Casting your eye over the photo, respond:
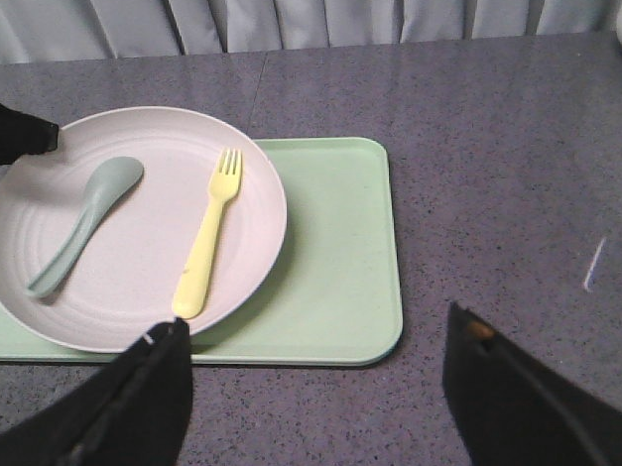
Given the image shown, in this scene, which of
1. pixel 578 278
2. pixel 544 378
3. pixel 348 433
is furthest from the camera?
pixel 578 278

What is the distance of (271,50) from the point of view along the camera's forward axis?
71.5 cm

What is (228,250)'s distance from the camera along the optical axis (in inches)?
16.15

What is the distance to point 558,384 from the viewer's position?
82 mm

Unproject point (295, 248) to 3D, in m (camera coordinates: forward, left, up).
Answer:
(0.409, 0.013, -0.013)

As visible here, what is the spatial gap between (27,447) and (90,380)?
20 mm

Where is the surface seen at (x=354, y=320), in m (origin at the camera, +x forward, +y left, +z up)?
(0.353, -0.031, -0.063)

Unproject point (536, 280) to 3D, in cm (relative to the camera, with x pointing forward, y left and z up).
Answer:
(37.3, -16.9, -3.5)

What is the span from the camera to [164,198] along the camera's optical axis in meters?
0.459

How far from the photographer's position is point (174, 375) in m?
0.104

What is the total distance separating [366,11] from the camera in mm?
680

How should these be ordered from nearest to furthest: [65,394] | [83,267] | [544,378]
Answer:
[544,378]
[65,394]
[83,267]

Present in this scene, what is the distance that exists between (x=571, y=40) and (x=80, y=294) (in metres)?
0.676

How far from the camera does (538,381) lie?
83 mm

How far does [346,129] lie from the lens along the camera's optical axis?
541 mm

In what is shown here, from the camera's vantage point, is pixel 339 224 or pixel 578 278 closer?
pixel 578 278

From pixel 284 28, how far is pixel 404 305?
497mm

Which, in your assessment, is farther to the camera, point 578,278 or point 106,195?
point 106,195

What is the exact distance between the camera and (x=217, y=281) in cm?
38.8

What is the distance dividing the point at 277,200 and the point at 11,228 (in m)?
0.215

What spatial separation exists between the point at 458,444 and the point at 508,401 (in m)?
0.233

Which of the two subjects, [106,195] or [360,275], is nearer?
[360,275]

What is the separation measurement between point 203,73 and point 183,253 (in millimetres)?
349
